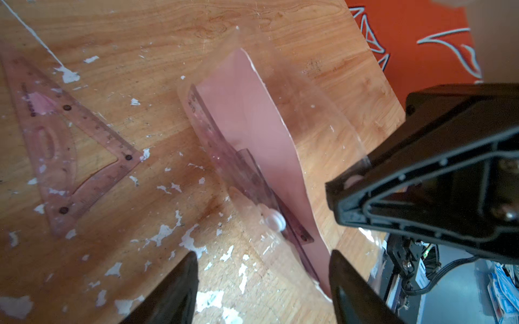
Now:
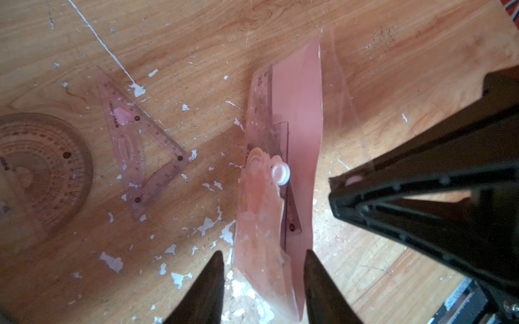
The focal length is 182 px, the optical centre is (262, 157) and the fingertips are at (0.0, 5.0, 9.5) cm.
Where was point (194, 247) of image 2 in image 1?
[147, 262]
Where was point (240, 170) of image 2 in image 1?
[202, 171]
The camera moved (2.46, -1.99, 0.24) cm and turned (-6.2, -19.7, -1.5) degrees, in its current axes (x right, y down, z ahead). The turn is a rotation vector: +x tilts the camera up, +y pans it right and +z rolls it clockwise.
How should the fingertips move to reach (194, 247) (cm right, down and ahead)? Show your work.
In image 1: (147, 262)
Lens distortion: small
Corrected for the turn = (147, 262) rotated by (6.2, 19.7, 1.5) degrees = (223, 224)
Parallax in x = 223 - 194 = 29 px
Pixels from centre = 223 - 262 = -39 px
Depth = (focal length * move right - pixels from centre * move ahead) / parallax = (182 * 2.46 - (-39) * 0.24) / 29 = (447.72 - (-9.36)) / 29 = 457.08 / 29 = 15.8 cm
Right of the camera ~ -5.9 cm
Down from the camera ~ 7.4 cm
From the fingertips = (right, down, depth) - fingertips = (-5.9, 7.4, 15.8) - (0.0, 5.0, 9.5) = (-5.9, 2.4, 6.3) cm
Between the fingers? no
